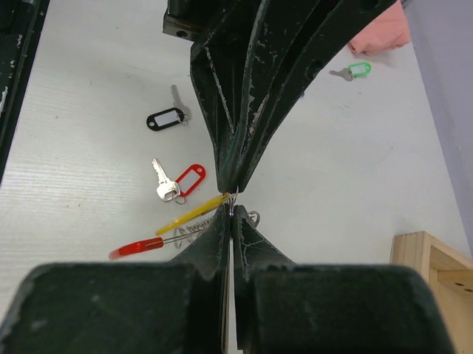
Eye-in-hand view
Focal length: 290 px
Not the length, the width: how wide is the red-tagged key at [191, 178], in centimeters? 2.2 cm
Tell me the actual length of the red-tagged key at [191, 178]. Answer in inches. 1.6 in
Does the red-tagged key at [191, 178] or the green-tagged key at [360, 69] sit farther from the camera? The green-tagged key
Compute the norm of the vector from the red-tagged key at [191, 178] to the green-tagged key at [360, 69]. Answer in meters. 0.400 m
